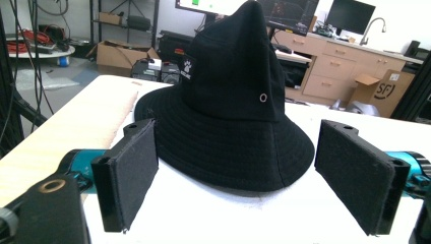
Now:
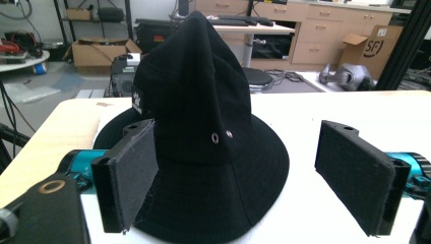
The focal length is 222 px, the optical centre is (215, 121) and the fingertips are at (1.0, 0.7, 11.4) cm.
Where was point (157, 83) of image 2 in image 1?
[213, 50]
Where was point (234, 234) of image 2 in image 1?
[270, 185]
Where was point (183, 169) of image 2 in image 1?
[228, 124]
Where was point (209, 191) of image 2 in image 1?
[252, 144]
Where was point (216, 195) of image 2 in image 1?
[257, 148]
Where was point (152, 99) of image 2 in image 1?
[205, 64]
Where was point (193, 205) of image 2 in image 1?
[236, 154]
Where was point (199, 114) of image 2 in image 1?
[250, 77]
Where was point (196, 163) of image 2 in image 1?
[242, 119]
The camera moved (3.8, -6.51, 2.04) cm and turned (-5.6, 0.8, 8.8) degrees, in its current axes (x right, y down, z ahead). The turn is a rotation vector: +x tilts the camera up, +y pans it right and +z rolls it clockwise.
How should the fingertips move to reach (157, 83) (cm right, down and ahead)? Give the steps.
Match in image 1: (213, 50)
Lens distortion: small
With the camera's turn undone = (213, 50) rotated by (5.6, -0.8, -8.8) degrees = (197, 27)
Disparity in y = 27 - 83 = -56 px
Pixels from centre = 27 - 121 = -94 px
Depth = (focal length × move down - pixels from centre × move ahead) / disparity = (222 × (-6.51) - (-94) × 2.04) / (-56) = (-1445.22 - (-191.76)) / (-56) = -1253.46 / (-56) = 22.4 cm
Right of the camera = (x - centre x) × depth / focal length = (157 - 215) × 22.4 / 222 = -5.9 cm
Down from the camera = (y - centre y) × depth / focal length = (83 - 121) × 22.4 / 222 = -3.8 cm
From the fingertips = (right, down, depth) - fingertips = (-5.9, -3.8, 22.4) - (1.0, 0.7, 11.4) = (-6.9, -4.5, 11.0) cm
Between the fingers? no
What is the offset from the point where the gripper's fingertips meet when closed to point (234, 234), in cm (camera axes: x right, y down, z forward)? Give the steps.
Match in image 1: (270, 185)
Lens distortion: small
With the camera's turn undone = (270, 185) rotated by (5.6, -0.8, -8.8) degrees = (273, 153)
Disparity in y = 153 - 234 = -81 px
Pixels from centre = 153 - 121 = 32 px
Depth = (focal length × move down - pixels from centre × move ahead) / disparity = (222 × (-6.51) - 32 × 2.04) / (-81) = (-1445.22 - 65.28) / (-81) = -1510.5 / (-81) = 18.6 cm
Right of the camera = (x - centre x) × depth / focal length = (234 - 215) × 18.6 / 222 = 1.6 cm
Down from the camera = (y - centre y) × depth / focal length = (234 - 121) × 18.6 / 222 = 9.5 cm
From the fingertips = (right, down, depth) - fingertips = (1.6, 9.5, 18.6) - (1.0, 0.7, 11.4) = (0.6, 8.8, 7.2) cm
Between the fingers? no
